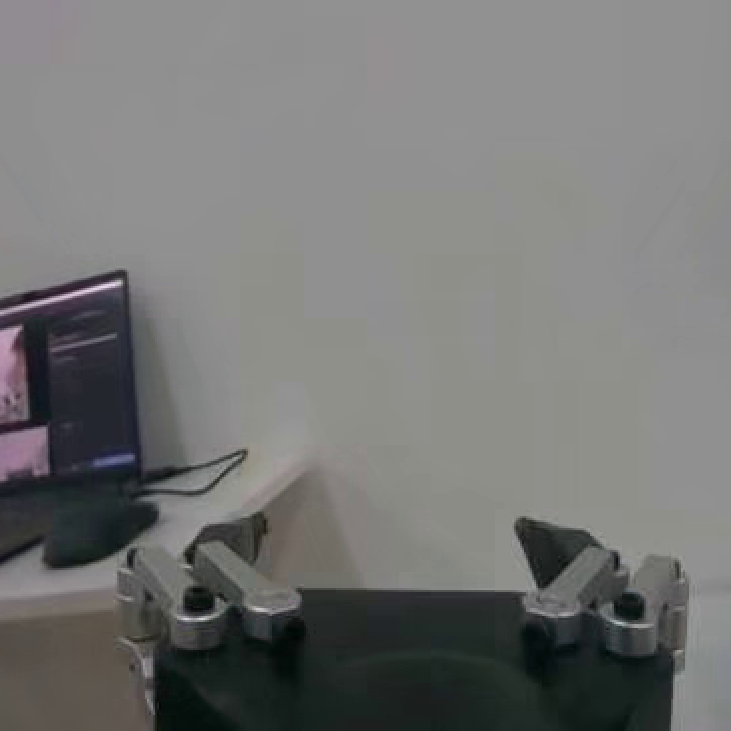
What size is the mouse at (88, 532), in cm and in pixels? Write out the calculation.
True size ≈ 9.0 cm
Opposite edges: (45, 543), (158, 515)
Apparent size = sqrt((158 - 45)^2 + (543 - 515)^2) = 116 px
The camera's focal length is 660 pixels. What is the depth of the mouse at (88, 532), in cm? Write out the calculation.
Depth = focal length * true size / apparent size = 660 * 9.0 / 116 = 51.2 cm
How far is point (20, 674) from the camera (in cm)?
86.6
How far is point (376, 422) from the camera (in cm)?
72.9
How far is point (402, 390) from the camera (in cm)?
72.0
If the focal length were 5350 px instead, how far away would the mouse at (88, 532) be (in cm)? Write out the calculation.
Depth = focal length * true size / apparent size = 5350 * 9.0 / 116 = 415.1 cm
